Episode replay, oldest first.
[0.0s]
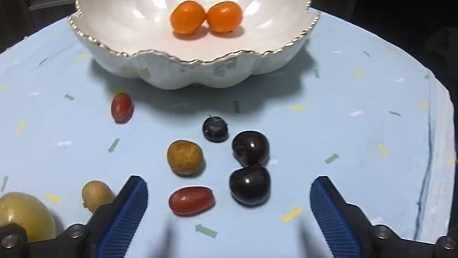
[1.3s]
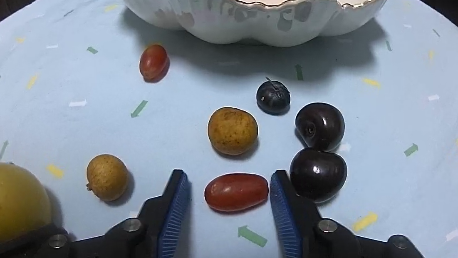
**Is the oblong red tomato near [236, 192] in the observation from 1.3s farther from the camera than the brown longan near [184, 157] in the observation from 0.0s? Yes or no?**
No.

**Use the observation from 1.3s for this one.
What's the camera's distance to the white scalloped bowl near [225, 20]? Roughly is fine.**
Around 0.14 m.

